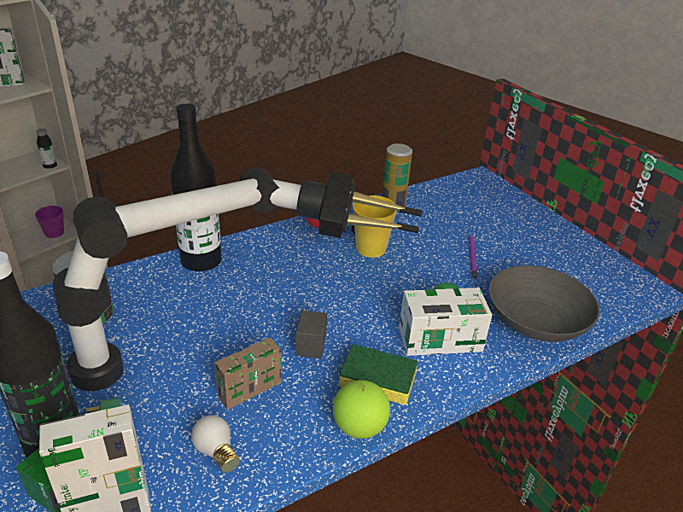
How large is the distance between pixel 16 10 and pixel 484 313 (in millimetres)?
1714

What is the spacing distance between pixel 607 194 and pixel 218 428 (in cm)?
88.5

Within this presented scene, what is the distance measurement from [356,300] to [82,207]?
48.9 centimetres

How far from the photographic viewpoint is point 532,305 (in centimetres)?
111.4

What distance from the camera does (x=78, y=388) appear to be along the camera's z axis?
0.911m

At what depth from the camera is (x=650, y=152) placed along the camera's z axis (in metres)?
1.160

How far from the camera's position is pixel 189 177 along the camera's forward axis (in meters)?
1.042

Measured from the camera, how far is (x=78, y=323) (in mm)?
840

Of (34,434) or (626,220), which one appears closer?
(34,434)

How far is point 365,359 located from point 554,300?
1.267 feet

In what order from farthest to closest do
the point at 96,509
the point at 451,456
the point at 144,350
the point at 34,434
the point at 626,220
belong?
1. the point at 451,456
2. the point at 626,220
3. the point at 144,350
4. the point at 34,434
5. the point at 96,509

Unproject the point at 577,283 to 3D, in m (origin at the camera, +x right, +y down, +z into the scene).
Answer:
(0.411, 0.048, 1.100)

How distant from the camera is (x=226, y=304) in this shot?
1.083 metres

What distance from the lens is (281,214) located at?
2.949m

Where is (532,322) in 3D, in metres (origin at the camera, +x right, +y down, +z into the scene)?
(0.325, 0.114, 1.077)

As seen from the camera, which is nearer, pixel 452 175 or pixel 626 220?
pixel 626 220

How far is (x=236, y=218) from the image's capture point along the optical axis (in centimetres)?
290.7
